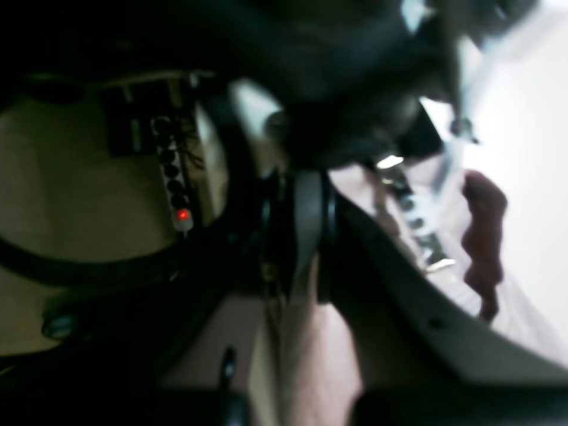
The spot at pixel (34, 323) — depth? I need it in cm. 85.3 centimetres
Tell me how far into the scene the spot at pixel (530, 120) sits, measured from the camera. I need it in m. 0.254 metres
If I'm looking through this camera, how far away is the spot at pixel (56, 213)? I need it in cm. 86.8 centimetres
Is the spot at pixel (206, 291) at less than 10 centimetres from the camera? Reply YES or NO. YES
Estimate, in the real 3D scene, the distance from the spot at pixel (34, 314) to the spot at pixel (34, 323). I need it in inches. 0.9 inches
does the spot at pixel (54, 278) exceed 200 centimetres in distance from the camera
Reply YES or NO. NO
